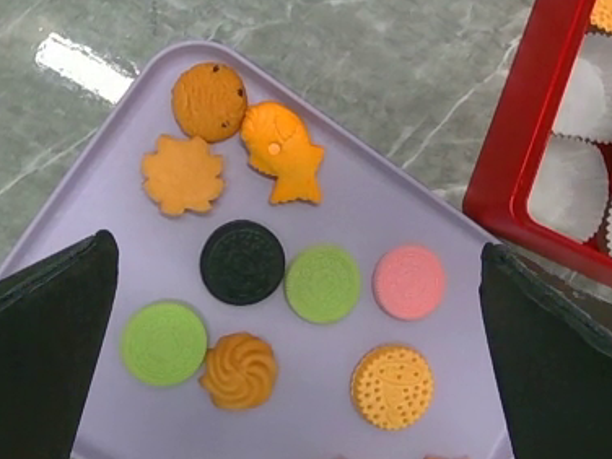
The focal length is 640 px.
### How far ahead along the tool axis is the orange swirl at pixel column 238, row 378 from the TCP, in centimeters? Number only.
5.2

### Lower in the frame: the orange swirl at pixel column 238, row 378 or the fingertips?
the orange swirl at pixel column 238, row 378

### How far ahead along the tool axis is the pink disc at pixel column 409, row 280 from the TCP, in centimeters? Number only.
11.2

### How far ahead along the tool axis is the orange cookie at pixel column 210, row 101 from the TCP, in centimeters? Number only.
17.1

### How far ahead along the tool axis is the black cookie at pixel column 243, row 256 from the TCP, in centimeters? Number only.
10.4

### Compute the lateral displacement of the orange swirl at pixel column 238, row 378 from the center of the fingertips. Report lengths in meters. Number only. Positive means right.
-0.039

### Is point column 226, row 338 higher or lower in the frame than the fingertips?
lower

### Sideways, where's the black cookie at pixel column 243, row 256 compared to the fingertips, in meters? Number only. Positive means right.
-0.038

